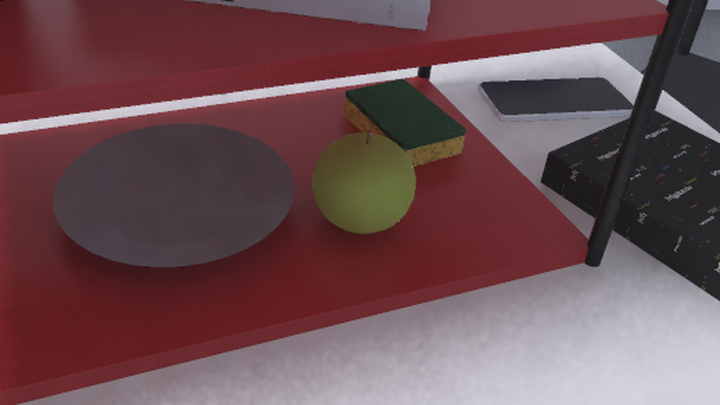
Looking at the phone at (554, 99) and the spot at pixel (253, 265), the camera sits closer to the spot at pixel (253, 265).
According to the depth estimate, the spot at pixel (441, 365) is 19.2 in from the camera.
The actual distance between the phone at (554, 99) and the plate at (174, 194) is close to 16.2 in.
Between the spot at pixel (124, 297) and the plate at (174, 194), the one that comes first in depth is the spot at pixel (124, 297).
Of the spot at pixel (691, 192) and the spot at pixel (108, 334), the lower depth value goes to the spot at pixel (108, 334).
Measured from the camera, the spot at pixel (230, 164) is 23.7 in away.
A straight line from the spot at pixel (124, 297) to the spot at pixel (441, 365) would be 8.4 in long.
